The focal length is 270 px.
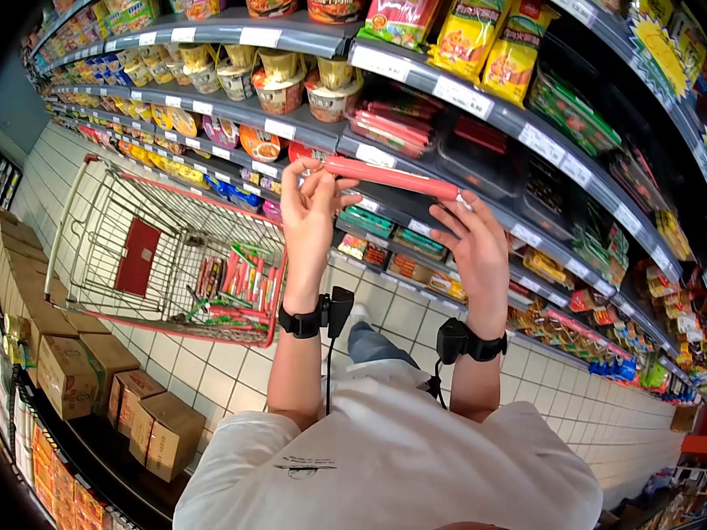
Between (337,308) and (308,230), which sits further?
(337,308)

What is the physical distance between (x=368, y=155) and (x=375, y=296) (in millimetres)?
974

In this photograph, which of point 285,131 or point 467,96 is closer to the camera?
point 467,96

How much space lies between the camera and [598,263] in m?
0.570

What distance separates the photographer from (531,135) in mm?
350

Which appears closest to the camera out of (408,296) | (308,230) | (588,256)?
(308,230)

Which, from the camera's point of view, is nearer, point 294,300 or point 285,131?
point 294,300

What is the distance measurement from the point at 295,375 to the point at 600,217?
104.8 centimetres

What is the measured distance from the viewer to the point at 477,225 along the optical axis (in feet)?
0.947

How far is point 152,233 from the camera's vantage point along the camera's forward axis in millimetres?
871

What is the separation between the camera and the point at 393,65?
0.359 meters

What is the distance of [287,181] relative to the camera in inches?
12.10

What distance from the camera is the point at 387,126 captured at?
575 mm

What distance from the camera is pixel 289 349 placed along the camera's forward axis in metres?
0.329

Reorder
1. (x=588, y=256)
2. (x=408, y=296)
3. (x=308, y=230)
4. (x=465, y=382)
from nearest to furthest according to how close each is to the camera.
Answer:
(x=308, y=230)
(x=465, y=382)
(x=588, y=256)
(x=408, y=296)

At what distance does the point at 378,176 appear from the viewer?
326mm

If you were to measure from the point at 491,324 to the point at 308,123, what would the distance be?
2.001 feet

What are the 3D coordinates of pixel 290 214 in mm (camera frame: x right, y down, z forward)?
(-71, -56, 298)

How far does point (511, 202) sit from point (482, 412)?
1.607 feet

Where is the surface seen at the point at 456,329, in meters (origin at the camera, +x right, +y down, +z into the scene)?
(0.129, 0.081, 0.320)

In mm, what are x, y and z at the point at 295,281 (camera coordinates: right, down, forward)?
(-67, 18, 309)

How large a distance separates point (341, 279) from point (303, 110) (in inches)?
39.58

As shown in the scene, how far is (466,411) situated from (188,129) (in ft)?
4.082
